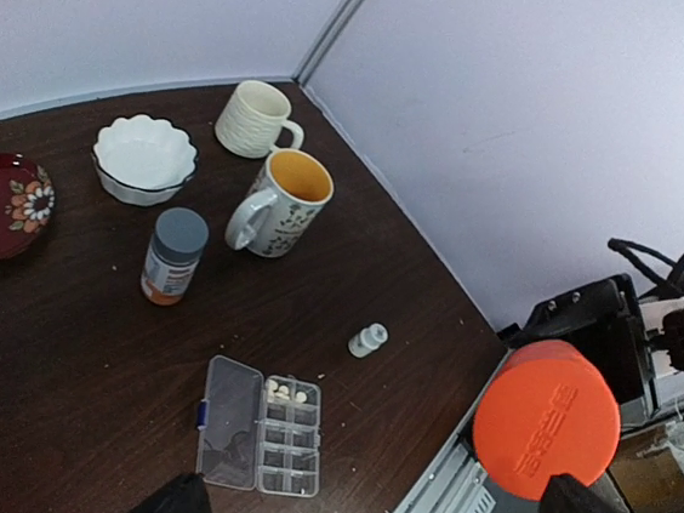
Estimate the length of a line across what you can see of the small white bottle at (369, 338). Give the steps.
Real span ~ 5.5 cm
Edges: (352, 353), (384, 327)
Span in the image = sqrt((384 - 352)**2 + (353 - 327)**2) = 41 px
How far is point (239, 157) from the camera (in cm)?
58.3
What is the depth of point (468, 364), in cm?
65.2
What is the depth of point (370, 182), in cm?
74.6
